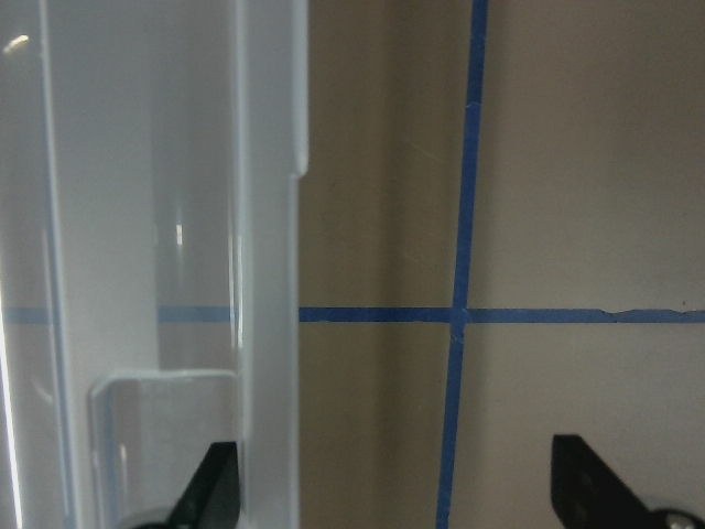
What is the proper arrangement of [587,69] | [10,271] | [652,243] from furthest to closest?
[652,243] → [587,69] → [10,271]

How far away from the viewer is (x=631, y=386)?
37.2 centimetres

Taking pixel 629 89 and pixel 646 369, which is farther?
pixel 646 369

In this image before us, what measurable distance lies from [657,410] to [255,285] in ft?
1.008

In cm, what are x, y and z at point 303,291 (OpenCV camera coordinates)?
(-3.3, 1.7, 32.9)

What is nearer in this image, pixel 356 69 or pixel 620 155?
pixel 356 69

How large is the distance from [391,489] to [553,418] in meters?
0.127

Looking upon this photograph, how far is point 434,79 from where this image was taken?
319 mm

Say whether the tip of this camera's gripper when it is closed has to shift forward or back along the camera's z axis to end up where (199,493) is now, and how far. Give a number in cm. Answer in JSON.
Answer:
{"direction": "back", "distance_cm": 4.4}

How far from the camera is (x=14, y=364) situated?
31.0 centimetres

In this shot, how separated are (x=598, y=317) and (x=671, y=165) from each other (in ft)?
0.376

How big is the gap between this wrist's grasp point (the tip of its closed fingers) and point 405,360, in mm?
187

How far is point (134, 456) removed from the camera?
0.330 metres

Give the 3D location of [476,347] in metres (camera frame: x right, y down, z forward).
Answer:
(0.083, 0.057, 0.352)

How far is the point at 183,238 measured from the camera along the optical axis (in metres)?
0.313

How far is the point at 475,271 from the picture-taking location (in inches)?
13.49

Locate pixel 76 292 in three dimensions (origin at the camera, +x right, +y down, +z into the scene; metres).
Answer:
(-0.168, 0.017, 0.309)

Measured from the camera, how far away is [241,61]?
30.1cm

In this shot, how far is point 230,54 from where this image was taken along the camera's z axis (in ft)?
0.984

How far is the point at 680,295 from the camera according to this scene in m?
0.366

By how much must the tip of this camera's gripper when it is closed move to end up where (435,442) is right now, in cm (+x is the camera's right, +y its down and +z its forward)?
(4.5, 6.7, 19.9)

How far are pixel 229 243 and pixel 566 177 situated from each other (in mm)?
224

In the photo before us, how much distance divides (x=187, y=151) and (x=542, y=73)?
227 millimetres

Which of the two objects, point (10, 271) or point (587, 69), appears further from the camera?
point (587, 69)

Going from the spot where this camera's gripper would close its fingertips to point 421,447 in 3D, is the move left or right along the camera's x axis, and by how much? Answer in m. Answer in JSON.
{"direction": "right", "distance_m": 0.035}

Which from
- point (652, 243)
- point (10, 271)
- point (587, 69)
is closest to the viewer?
point (10, 271)

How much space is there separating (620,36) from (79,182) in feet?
1.144
